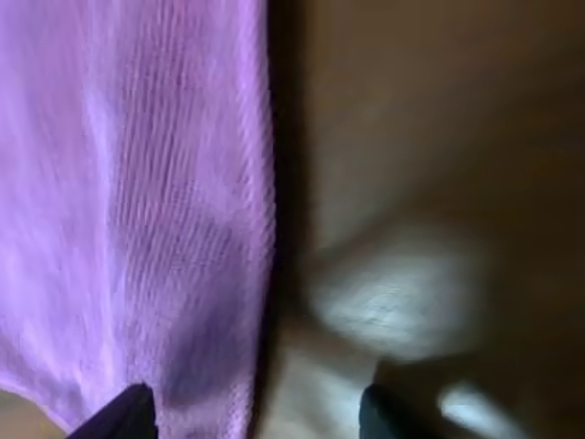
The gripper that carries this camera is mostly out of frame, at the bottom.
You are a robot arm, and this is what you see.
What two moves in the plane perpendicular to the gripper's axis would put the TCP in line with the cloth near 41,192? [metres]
left 0.070 / up 0.028

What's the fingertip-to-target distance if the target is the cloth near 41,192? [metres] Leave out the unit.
0.102

